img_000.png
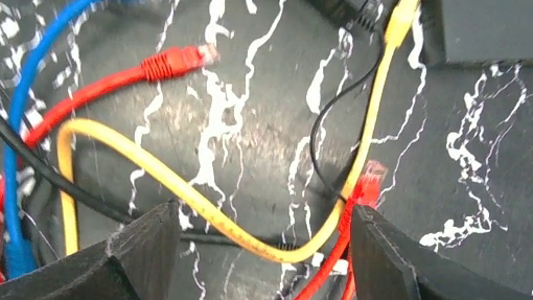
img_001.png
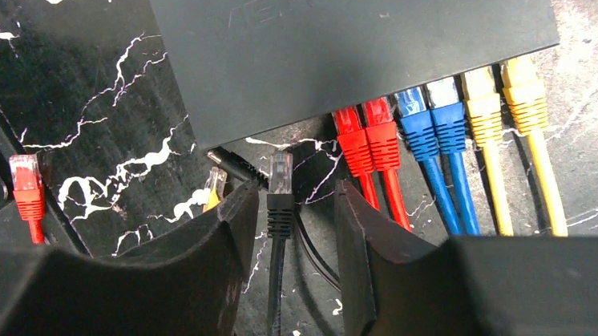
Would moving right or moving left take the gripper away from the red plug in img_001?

right

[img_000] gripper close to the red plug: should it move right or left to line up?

left

